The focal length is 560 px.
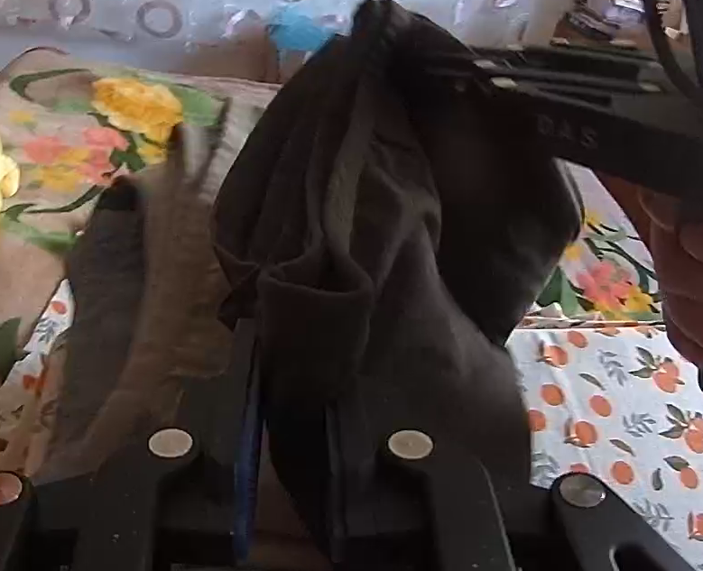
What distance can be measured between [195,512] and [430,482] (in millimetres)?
33

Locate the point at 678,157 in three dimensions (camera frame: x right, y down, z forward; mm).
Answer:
(97, -34, 143)

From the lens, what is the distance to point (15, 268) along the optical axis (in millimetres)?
527

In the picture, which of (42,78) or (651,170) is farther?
(42,78)

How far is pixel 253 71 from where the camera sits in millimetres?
1829

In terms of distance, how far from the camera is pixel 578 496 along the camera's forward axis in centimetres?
7.3

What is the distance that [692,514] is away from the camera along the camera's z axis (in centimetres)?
30.5

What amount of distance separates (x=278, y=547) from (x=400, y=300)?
6.6cm

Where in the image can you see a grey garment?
(135,319)

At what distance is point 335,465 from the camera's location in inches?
3.34

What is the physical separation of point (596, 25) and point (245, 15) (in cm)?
132.3

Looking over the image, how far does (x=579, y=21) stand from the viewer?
6.265 feet

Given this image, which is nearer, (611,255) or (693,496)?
(693,496)

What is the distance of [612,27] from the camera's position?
69.91 inches

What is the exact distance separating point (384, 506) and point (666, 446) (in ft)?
1.186

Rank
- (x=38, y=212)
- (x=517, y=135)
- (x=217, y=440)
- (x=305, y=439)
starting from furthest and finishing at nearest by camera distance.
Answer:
(x=38, y=212), (x=517, y=135), (x=305, y=439), (x=217, y=440)

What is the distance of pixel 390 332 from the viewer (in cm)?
13.9

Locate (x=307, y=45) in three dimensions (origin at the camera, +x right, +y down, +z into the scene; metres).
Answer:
(-0.135, -0.773, 1.703)
